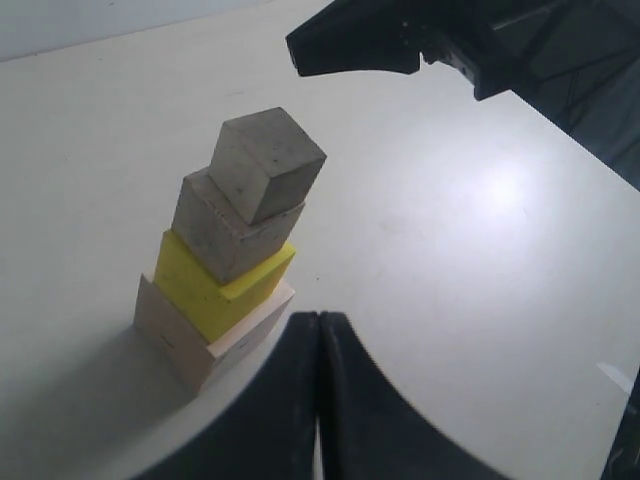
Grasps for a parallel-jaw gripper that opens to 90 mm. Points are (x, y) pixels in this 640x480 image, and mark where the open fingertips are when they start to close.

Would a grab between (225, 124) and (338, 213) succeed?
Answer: Yes

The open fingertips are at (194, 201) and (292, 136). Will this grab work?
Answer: Yes

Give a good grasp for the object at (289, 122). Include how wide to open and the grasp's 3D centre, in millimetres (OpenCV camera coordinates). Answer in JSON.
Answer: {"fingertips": [[192, 150], [327, 203]], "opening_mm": 78, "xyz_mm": [-31, -22, 269]}

